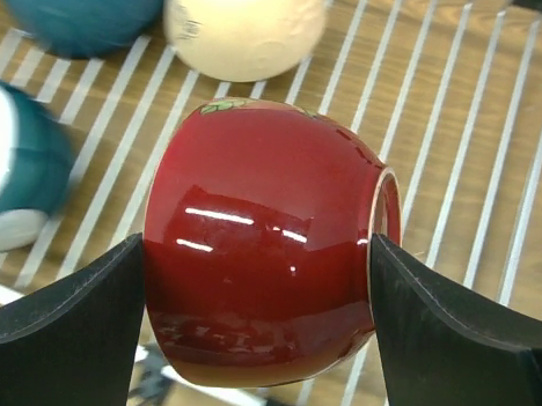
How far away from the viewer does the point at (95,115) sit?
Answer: 14.2in
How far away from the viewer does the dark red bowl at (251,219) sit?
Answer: 5.3in
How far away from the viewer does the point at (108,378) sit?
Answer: 4.4in
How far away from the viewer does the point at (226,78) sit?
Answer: 12.1in
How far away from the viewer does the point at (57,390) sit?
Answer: 3.4in
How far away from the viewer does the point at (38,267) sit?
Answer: 13.3in
